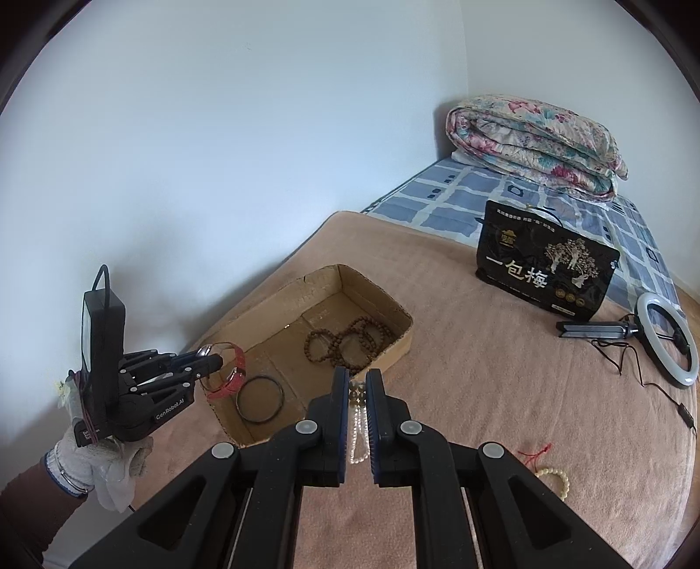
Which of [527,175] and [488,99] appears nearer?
[488,99]

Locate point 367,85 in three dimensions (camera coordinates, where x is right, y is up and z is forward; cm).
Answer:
(3.9, 55.0, 51.1)

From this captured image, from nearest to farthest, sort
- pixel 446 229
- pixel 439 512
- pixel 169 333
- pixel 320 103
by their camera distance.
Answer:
pixel 439 512, pixel 169 333, pixel 320 103, pixel 446 229

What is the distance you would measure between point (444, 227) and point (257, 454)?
0.616 meters

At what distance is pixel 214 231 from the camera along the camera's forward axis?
1.307 ft

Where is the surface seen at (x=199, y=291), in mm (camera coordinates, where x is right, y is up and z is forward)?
(-266, 22, 416)

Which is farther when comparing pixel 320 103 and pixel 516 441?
pixel 320 103

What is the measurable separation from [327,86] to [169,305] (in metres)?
0.530

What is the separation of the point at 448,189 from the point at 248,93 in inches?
25.28

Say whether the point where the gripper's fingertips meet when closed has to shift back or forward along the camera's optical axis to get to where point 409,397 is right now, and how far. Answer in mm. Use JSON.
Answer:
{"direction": "forward", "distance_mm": 191}

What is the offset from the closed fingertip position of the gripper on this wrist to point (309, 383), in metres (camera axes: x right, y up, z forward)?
(-0.058, -0.069, 0.216)

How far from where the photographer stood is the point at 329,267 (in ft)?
1.361

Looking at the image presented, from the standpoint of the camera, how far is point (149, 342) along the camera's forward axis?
0.359 metres

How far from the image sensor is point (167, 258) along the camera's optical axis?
345 mm

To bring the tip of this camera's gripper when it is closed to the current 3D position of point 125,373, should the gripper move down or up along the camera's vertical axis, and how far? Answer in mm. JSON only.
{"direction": "down", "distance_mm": 30}

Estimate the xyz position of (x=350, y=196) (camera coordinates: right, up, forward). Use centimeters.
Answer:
(-0.5, 27.4, 65.0)

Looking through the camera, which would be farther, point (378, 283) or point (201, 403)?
point (378, 283)

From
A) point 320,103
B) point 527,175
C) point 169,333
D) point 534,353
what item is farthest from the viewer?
point 527,175

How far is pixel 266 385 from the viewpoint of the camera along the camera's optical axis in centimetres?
34.7

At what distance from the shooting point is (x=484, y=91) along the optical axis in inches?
37.05

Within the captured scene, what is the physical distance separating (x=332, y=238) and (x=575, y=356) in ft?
1.721

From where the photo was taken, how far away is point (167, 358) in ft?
0.765

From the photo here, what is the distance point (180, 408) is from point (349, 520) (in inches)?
8.24

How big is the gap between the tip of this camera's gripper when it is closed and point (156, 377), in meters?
0.233

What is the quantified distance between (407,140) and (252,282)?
67.1 cm

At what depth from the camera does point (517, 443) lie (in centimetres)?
25.0

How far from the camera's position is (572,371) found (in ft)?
0.970
